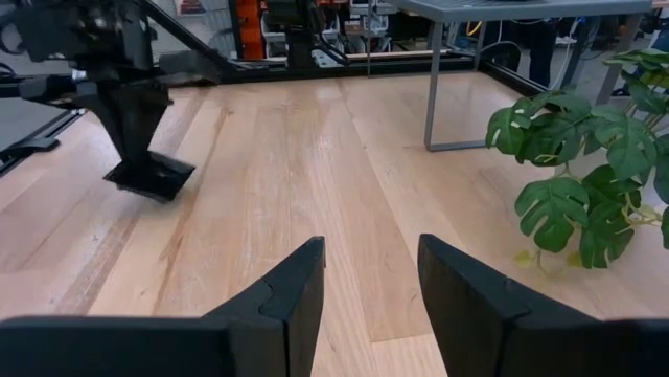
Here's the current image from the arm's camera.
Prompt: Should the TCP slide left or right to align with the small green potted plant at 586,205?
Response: From what I can see, right.

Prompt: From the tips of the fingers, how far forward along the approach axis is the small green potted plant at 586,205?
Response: Still 11.9cm.

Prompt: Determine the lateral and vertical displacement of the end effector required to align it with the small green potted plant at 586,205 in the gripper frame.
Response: It's 16.5cm to the right and 3.6cm down in the gripper's frame.

